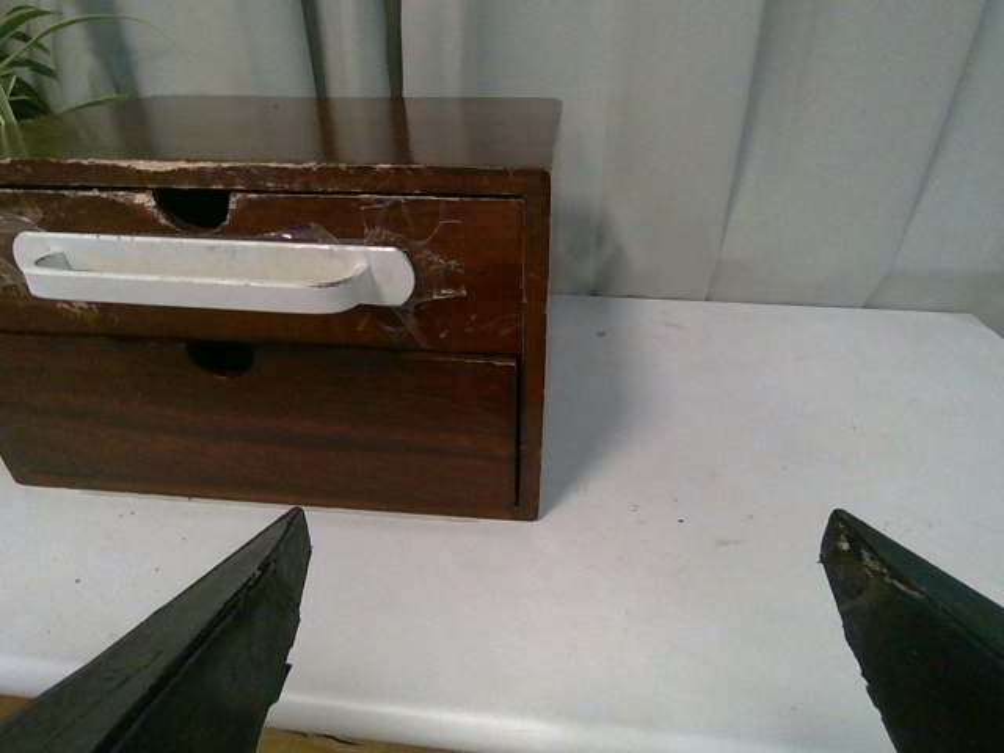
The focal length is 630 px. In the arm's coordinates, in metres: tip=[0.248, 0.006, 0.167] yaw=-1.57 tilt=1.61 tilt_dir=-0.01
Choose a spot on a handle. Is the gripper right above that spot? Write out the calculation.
Handle: pixel (214, 272)
Going straight down, the gripper lands: below the picture
Gap right in the picture ~ -0.147 m
Gap up in the picture ~ 0.212 m
Picture right, in the arm's axes = (cos(yaw), sin(yaw)) = (cos(-1.57), sin(-1.57)) = (0.001, -1.000)
Picture up, in the arm's axes = (-sin(yaw), cos(yaw)) = (1.000, 0.001)
Move = gap right * picture right + gap up * picture up = -0.147 * (0.001, -1.000) + 0.212 * (1.000, 0.001) = (0.212, 0.147) m
New position = tip + move = (0.248, 0.006) + (0.212, 0.147) = (0.460, 0.153) m
Length of the move = sqrt(0.212**2 + 0.147**2) = 0.258 m
Lined up (within 0.02 m)? 0.258 >= 0.02, so no
